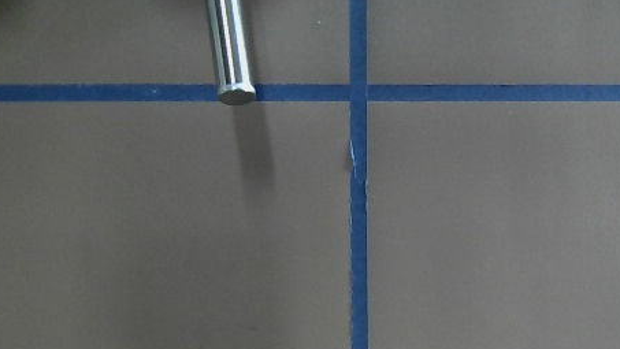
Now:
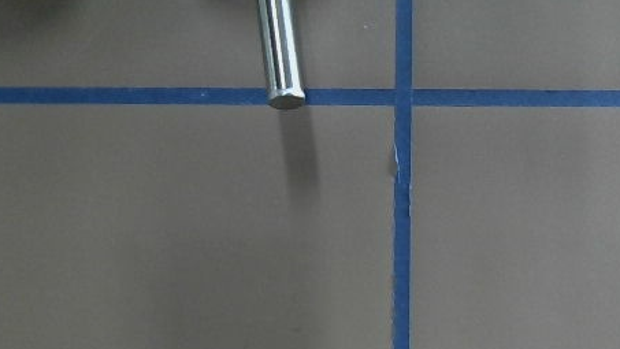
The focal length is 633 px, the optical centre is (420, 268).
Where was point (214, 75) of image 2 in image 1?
[165, 72]
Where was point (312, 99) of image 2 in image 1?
[266, 95]
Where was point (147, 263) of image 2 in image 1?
[99, 263]
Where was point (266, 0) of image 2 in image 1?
out of view
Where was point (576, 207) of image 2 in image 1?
[533, 201]
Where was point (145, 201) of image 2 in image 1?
[97, 200]
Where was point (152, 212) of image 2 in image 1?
[104, 211]
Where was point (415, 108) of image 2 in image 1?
[370, 104]
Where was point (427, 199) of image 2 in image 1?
[384, 194]
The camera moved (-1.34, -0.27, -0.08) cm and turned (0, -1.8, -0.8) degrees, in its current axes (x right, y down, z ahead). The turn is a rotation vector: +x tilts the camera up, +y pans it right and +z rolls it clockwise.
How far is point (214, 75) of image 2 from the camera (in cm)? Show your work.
Match in image 1: (165, 72)
Lens distortion: small
Corrected for the turn = (165, 72) rotated by (0, 1.8, 0.8) degrees = (191, 71)
Disparity in x = 191 - 214 = -23 px
Pixels from centre = 191 - 420 = -229 px
Depth = (focal length * move right - pixels from centre * move ahead) / disparity = (633 * (-1.34) - (-229) * (-0.08)) / (-23) = (-848.22 - 18.32) / (-23) = -866.54 / (-23) = 37.7 cm
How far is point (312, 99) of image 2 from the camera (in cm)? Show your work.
Match in image 1: (266, 95)
Lens distortion: small
Corrected for the turn = (266, 95) rotated by (0, 1.8, 0.8) degrees = (289, 94)
Disparity in x = 289 - 312 = -23 px
Pixels from centre = 289 - 420 = -131 px
Depth = (focal length * move right - pixels from centre * move ahead) / disparity = (633 * (-1.34) - (-131) * (-0.08)) / (-23) = (-848.22 - 10.48) / (-23) = -858.7 / (-23) = 37.3 cm
